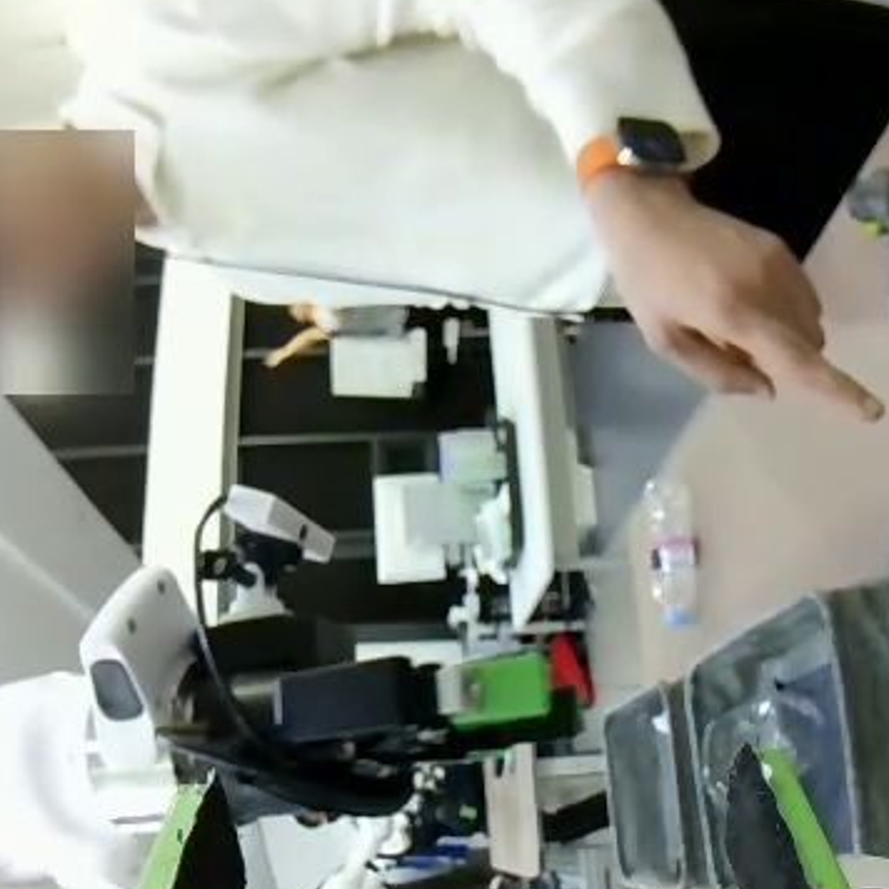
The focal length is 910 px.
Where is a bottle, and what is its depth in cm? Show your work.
Pixel: (675, 580)
Endpoints: (668, 479), (678, 626)
Apparent span = √((678 - 668)² + (626 - 479)²) = 147 px
Actual span ≈ 17.1 cm
Depth = focal length · actual span / apparent span = 910 · 17.1 / 147 = 105.9 cm
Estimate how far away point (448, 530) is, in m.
4.114
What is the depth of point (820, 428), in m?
0.704
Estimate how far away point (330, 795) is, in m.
0.355
